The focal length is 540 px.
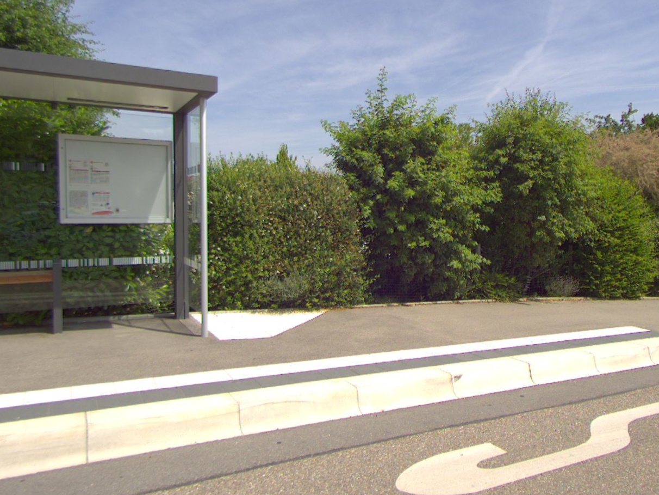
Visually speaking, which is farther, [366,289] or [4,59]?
[366,289]

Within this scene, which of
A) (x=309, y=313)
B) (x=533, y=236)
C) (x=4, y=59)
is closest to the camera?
(x=4, y=59)

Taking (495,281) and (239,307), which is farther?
(495,281)

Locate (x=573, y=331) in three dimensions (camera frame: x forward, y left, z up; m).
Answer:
(6.63, -3.11, -1.03)

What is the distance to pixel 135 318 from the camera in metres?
6.72

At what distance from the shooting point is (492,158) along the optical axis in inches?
387

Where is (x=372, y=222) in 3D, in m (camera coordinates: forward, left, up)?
(8.52, -0.70, 0.37)

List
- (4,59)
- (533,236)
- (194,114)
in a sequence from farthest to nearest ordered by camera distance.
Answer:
(533,236) → (194,114) → (4,59)

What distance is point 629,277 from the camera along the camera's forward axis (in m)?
11.2

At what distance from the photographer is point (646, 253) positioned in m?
11.3

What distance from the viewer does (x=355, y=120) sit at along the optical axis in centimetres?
956

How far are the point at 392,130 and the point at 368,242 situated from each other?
184cm

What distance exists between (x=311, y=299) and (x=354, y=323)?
55.0 inches

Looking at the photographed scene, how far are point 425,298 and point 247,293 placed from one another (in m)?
3.34

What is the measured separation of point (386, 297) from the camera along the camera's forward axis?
8.92m

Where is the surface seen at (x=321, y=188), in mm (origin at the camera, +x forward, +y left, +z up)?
(8013, 112, 845)

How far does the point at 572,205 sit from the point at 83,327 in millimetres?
8131

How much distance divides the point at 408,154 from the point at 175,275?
13.3ft

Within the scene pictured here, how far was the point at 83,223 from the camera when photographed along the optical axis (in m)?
6.52

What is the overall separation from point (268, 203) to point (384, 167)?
2107 millimetres

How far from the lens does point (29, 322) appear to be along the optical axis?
6.25m

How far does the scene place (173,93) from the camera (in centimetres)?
655

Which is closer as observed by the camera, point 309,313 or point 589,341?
point 589,341
